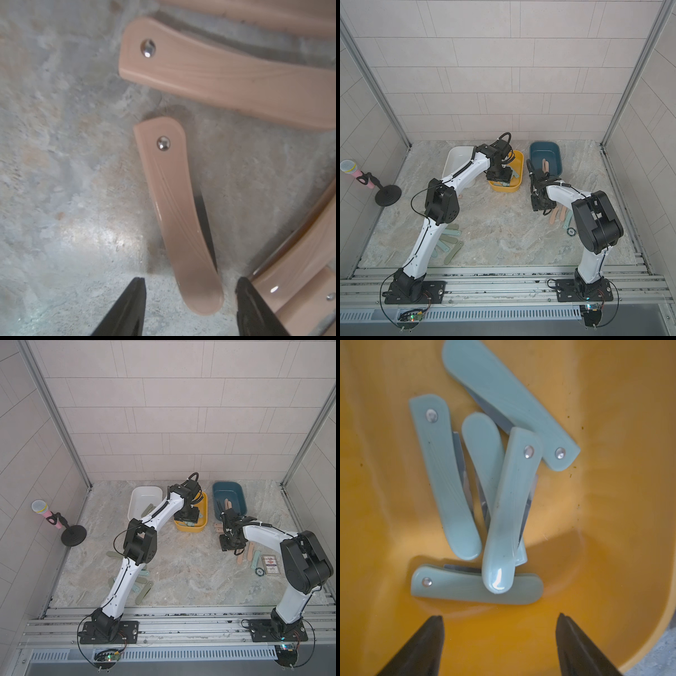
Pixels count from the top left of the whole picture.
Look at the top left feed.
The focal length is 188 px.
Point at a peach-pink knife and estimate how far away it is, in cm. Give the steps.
Position in the image: (175, 203)
Edge pixels: (155, 118), (208, 314)
Apparent size = √((208 - 155)² + (314 - 118)²) = 203 px
Actual size ≈ 9.8 cm
Depth = focal length · actual size / apparent size = 188 · 9.8 / 203 = 9.1 cm
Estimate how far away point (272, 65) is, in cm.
7.6
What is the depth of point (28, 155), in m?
0.093
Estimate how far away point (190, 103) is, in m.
0.087
